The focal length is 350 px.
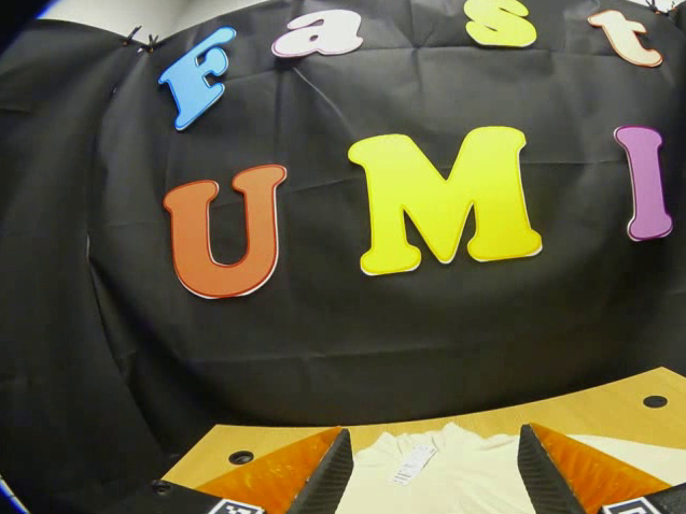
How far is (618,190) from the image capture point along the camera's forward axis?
1.585 ft

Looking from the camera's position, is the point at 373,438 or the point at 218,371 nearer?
the point at 373,438

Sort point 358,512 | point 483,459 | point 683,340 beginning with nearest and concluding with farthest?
point 358,512, point 483,459, point 683,340

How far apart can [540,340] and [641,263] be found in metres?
0.280

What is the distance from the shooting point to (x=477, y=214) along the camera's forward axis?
568 mm

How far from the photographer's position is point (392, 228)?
23.64 inches

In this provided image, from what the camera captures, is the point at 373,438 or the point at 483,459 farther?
the point at 373,438

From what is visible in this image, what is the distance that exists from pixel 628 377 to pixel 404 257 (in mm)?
573

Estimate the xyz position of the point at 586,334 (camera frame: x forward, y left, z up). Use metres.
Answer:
(0.524, -0.461, -0.169)

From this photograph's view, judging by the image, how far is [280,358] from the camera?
0.651 meters

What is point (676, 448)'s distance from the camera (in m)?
0.235

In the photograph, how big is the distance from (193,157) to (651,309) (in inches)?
42.18

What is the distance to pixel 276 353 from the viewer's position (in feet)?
2.143

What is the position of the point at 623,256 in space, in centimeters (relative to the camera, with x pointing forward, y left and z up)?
(49.3, -52.1, 1.3)

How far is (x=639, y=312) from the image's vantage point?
0.490 meters

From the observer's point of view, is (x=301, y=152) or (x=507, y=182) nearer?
(x=507, y=182)

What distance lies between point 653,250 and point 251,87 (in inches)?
38.09

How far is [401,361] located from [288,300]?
0.818 ft

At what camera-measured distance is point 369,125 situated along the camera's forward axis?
622mm

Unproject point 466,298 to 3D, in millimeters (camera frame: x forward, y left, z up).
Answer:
(572, -216, -83)

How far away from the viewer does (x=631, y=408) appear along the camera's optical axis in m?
0.392

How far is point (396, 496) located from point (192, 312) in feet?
1.828

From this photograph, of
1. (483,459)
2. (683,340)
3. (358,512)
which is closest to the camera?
(358,512)
